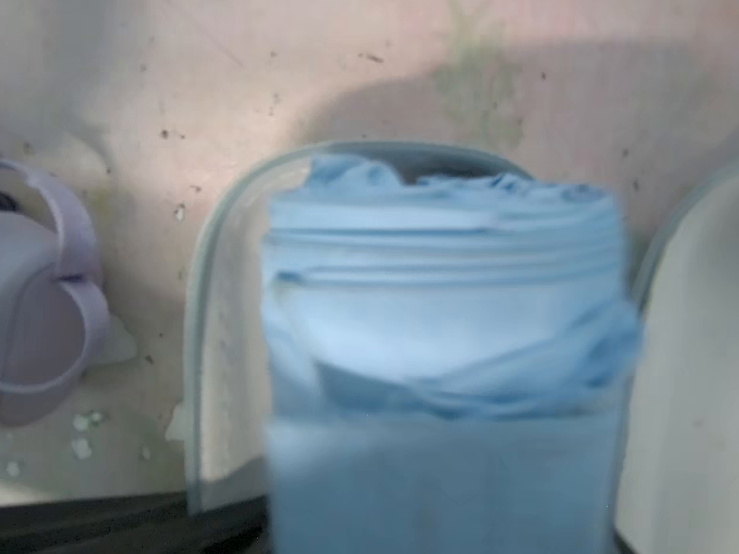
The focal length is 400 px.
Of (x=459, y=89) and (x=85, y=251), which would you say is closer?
(x=459, y=89)

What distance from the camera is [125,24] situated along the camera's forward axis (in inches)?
4.87

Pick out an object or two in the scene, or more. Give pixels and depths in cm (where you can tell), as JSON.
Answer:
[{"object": "light blue umbrella", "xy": [438, 303]}, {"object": "lilac umbrella", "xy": [7, 315], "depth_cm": 11.5}]

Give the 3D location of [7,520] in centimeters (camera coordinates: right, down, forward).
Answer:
(-8.2, 5.2, 10.4)

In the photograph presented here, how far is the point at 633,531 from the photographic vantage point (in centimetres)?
9.3

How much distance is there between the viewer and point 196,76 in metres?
0.119

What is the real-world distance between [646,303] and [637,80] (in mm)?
48

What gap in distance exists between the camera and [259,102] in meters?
0.114

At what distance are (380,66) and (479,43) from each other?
0.082ft

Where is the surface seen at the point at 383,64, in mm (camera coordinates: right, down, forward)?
(4, -50, 103)

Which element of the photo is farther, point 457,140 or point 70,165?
point 70,165

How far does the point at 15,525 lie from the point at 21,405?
0.099 feet

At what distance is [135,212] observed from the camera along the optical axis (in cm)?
13.0

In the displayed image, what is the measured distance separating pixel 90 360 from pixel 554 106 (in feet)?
0.483

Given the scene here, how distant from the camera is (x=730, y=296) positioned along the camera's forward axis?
82 millimetres

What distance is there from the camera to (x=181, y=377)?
0.131 metres

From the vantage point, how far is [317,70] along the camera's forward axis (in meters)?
0.108
